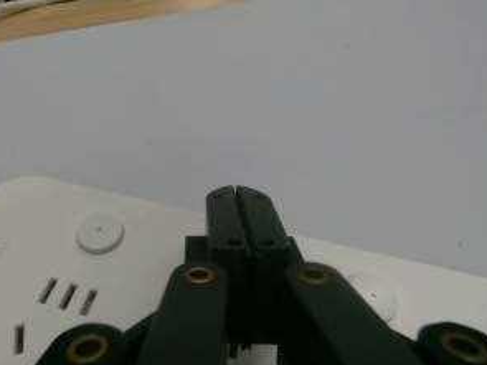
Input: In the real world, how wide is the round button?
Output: 0.6 inches
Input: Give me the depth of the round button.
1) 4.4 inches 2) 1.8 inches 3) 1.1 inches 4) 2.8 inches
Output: 1
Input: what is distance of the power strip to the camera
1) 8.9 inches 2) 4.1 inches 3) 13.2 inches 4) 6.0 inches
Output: 2
